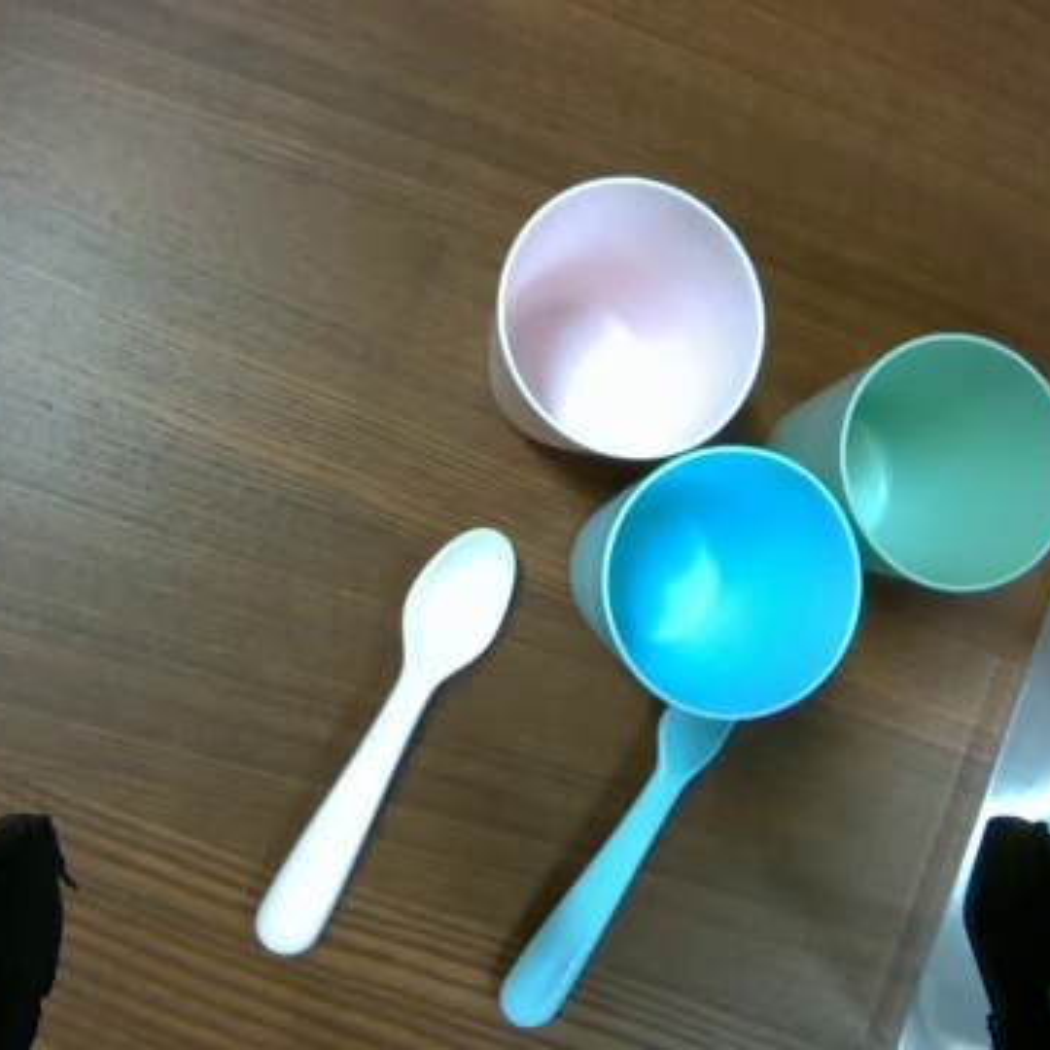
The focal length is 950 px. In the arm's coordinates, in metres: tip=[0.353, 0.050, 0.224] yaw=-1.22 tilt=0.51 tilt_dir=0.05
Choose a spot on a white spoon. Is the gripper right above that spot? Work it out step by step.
White spoon: pixel (456, 602)
Going straight down, the gripper lands at: (405, 646)
Offset right in the image ≈ 0.017 m
Offset up in the image ≈ 0.015 m
Image right, in the arm's axes = (cos(yaw), sin(yaw)) = (cos(-1.22), sin(-1.22)) = (0.344, -0.939)
Image up, in the arm's axes = (-sin(yaw), cos(yaw)) = (0.939, 0.344)
Move = offset right · image right + offset up · image up = 0.017 · (0.344, -0.939) + 0.015 · (0.939, 0.344) = (0.020, -0.011) m
Goal = tip + move = (0.353, 0.050) + (0.020, -0.011) = (0.373, 0.039) m
Length of the move = √(0.020² + (-0.011)²) = 0.023 m
Lined up (within 0.02 m)? 0.023 ≥ 0.02, so no
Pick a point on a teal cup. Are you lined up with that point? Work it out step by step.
Teal cup: pixel (937, 441)
Going straight down, the gripper lands at: (405, 646)
Offset right in the image ≈ 0.185 m
Offset up in the image ≈ 0.073 m
Image right, in the arm's axes = (cos(yaw), sin(yaw)) = (cos(-1.22), sin(-1.22)) = (0.344, -0.939)
Image up, in the arm's axes = (-sin(yaw), cos(yaw)) = (0.939, 0.344)
Move = offset right · image right + offset up · image up = 0.185 · (0.344, -0.939) + 0.073 · (0.939, 0.344) = (0.132, -0.149) m
Goal = tip + move = (0.353, 0.050) + (0.132, -0.149) = (0.485, -0.099) m
Length of the move = √(0.132² + (-0.149)²) = 0.199 m
Lined up (within 0.02 m)? 0.199 ≥ 0.02, so no
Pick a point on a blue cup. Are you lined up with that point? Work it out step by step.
Blue cup: pixel (716, 564)
Going straight down, the gripper lands at: (405, 646)
Offset right in the image ≈ 0.108 m
Offset up in the image ≈ 0.028 m
Image right, in the arm's axes = (cos(yaw), sin(yaw)) = (cos(-1.22), sin(-1.22)) = (0.344, -0.939)
Image up, in the arm's axes = (-sin(yaw), cos(yaw)) = (0.939, 0.344)
Move = offset right · image right + offset up · image up = 0.108 · (0.344, -0.939) + 0.028 · (0.939, 0.344) = (0.063, -0.092) m
Goal = tip + move = (0.353, 0.050) + (0.063, -0.092) = (0.416, -0.042) m
Length of the move = √(0.063² + (-0.092)²) = 0.112 m
Lined up (within 0.02 m)? 0.112 ≥ 0.02, so no
